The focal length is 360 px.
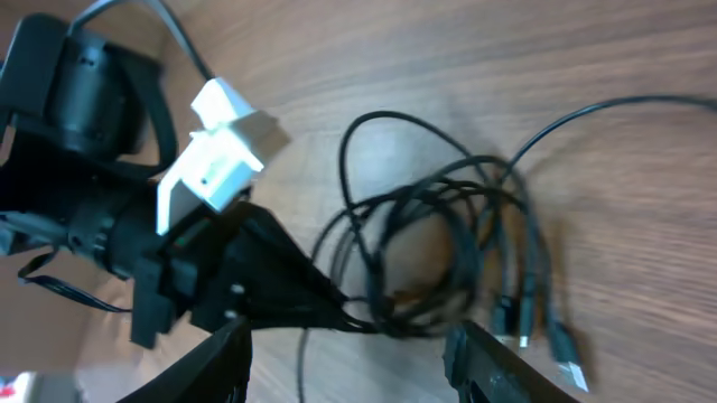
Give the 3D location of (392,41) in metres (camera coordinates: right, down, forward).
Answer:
(0.034, -0.143, 0.327)

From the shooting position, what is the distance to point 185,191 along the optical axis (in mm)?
180

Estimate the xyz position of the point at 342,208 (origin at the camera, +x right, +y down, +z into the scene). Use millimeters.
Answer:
(-11, 7, 326)

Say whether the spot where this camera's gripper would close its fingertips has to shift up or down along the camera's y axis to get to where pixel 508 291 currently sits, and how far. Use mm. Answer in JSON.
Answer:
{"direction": "down", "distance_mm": 20}

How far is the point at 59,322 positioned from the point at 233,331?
909 millimetres

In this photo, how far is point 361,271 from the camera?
0.298 meters

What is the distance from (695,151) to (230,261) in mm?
235

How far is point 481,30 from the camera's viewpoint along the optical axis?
268mm

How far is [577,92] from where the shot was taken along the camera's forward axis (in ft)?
0.705

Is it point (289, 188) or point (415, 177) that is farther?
point (289, 188)

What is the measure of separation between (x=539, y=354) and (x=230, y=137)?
19.8cm

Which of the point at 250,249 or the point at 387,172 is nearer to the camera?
the point at 250,249

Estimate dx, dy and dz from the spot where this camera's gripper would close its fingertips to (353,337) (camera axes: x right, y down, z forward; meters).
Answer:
(-0.001, 0.074, 0.194)

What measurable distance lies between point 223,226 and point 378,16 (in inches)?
10.34

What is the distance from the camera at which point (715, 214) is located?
0.165m

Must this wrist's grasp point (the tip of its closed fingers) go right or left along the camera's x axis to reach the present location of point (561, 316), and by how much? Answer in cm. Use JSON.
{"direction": "right", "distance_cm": 11.3}

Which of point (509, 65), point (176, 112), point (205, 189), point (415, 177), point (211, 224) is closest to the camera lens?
point (205, 189)

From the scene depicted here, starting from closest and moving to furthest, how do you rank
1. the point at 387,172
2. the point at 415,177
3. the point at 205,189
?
the point at 205,189 → the point at 415,177 → the point at 387,172

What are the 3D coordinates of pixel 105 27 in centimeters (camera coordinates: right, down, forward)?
(-52.1, -36.3, 75.3)

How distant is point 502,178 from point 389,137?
106mm

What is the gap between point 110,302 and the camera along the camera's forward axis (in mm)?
692

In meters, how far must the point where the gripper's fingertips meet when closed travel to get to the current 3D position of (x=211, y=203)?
0.105

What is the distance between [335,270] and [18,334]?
767 millimetres

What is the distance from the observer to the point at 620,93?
200 mm

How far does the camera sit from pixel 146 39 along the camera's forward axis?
0.808 m

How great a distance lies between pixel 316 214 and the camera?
1.141 feet

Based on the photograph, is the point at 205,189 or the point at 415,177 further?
the point at 415,177
